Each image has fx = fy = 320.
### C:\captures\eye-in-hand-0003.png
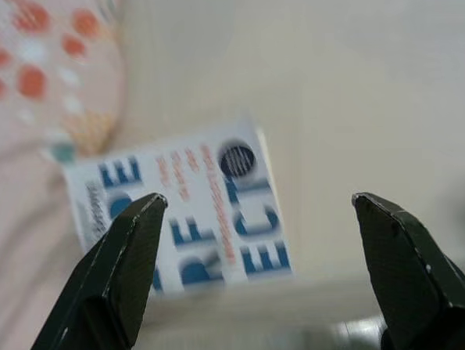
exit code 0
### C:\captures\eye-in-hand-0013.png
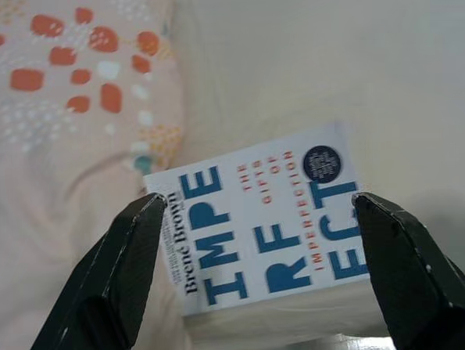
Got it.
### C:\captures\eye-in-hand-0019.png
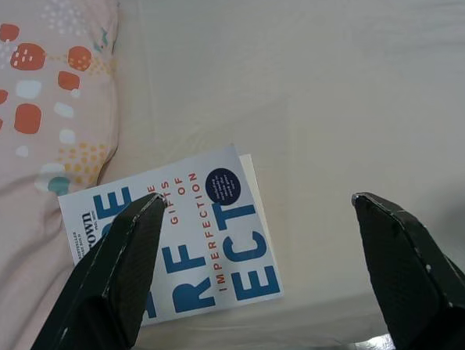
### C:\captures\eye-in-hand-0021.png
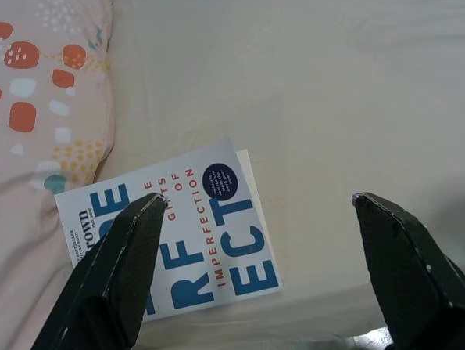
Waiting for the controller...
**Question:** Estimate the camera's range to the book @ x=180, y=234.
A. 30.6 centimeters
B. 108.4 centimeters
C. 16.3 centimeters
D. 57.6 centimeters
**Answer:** A

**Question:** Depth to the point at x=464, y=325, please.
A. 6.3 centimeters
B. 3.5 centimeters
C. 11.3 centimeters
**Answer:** A

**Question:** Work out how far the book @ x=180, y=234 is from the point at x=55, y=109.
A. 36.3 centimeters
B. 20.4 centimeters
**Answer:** B

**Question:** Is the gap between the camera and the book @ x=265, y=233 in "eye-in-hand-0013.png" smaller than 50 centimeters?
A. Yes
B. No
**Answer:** A

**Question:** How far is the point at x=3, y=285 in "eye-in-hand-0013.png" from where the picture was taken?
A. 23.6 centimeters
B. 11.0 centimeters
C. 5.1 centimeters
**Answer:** A

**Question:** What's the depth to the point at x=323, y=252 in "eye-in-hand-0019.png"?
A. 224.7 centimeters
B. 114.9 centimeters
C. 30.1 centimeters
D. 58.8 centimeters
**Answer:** C

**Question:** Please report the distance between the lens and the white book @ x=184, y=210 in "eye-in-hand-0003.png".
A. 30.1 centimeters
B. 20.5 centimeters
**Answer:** A

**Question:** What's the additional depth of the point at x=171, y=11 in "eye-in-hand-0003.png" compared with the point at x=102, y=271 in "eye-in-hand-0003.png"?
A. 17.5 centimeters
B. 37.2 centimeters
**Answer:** B

